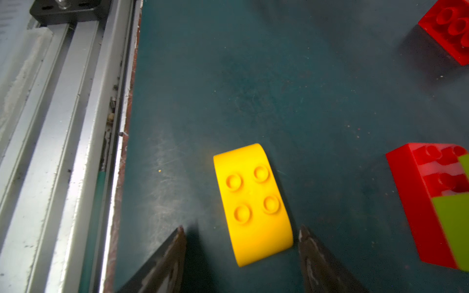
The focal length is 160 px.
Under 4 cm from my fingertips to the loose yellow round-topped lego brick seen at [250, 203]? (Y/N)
Y
